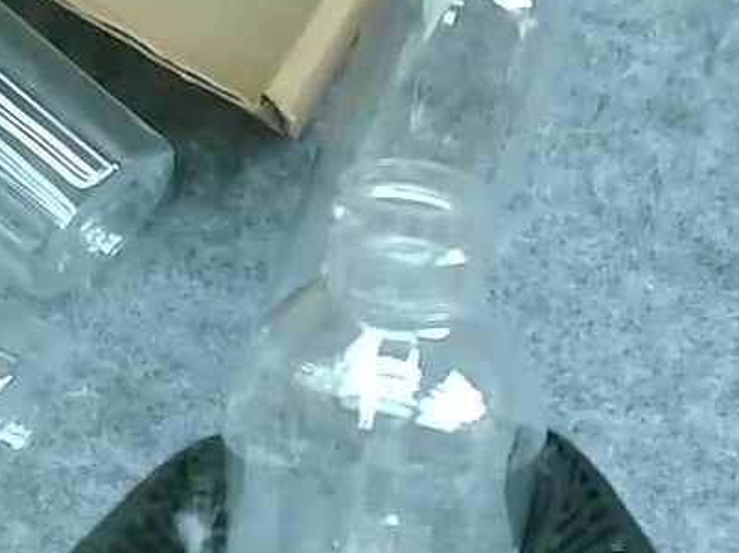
> distance camera the surface at <137, 509>
I need it in inches. Number only.
4.3
> What is the depth value of the surface at <708, 47> in inches? Number only.
7.7
> Please verify whether the lens is less than 3 inches from the surface at <137, 375>.
No
> Compute the norm of the vector from the surface at <454, 2> to the surface at <708, 47>. I need it in inches. Number only.
2.4
